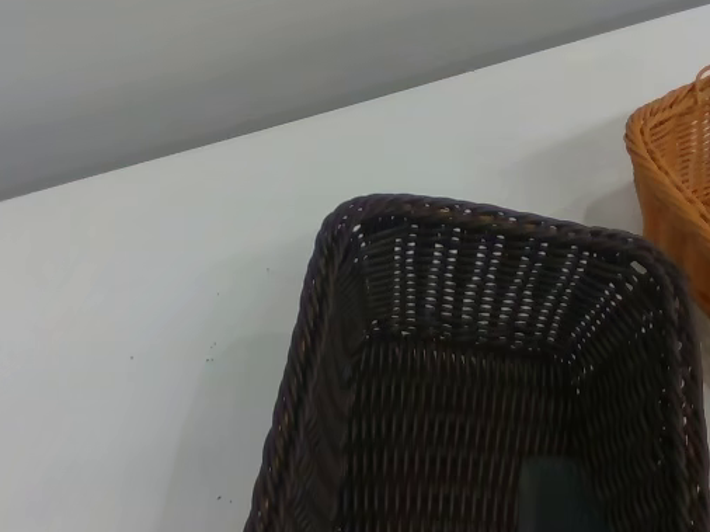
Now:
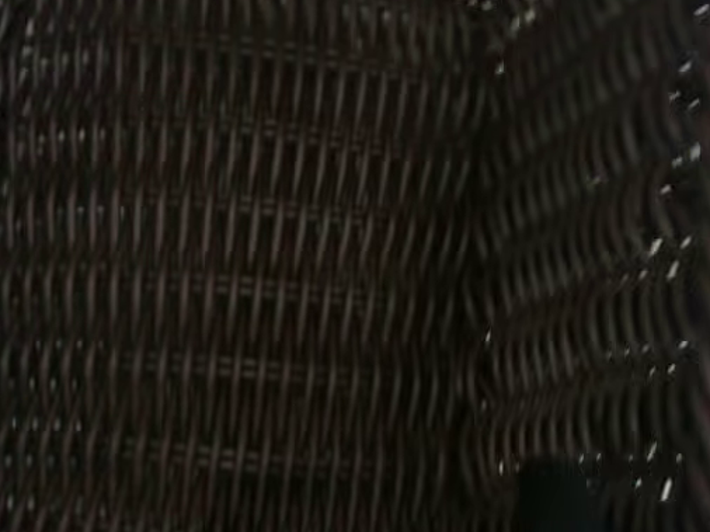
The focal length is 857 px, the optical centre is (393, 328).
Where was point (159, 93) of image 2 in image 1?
[417, 403]
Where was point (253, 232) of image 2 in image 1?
[466, 466]
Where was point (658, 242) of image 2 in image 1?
[659, 461]
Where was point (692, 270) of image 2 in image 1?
[672, 468]
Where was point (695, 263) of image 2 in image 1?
[673, 466]
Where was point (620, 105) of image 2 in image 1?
[638, 407]
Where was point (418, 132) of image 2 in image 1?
[540, 421]
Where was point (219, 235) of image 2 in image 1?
[450, 467]
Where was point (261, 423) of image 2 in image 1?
out of view
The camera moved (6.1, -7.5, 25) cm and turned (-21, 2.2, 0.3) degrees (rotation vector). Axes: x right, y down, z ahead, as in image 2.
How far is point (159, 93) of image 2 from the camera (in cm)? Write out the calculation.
Match in image 1: (417, 403)
Lens distortion: small
Without the rotation = (417, 403) rotated by (21, -2.2, -0.3) degrees = (384, 82)
Shift in x = 384 - 159 = 225 px
Pixels from centre = 384 - 393 = -9 px
Depth = (focal length * move right - pixels from centre * move ahead) / shift = (857 * 6.1 - (-9) * 25) / 225 = (5227.7 - (-225)) / 225 = 5452.7 / 225 = 24.2 cm
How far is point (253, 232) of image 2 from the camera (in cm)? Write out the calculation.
Match in image 1: (466, 466)
Lens distortion: small
Without the rotation = (466, 466) rotated by (21, -2.2, -0.3) degrees = (433, 148)
Shift in x = 433 - 253 = 180 px
Pixels from centre = 433 - 393 = 40 px
Depth = (focal length * move right - pixels from centre * move ahead) / shift = (857 * 6.1 - 40 * 25) / 180 = (5227.7 - 1000) / 180 = 4227.7 / 180 = 23.5 cm
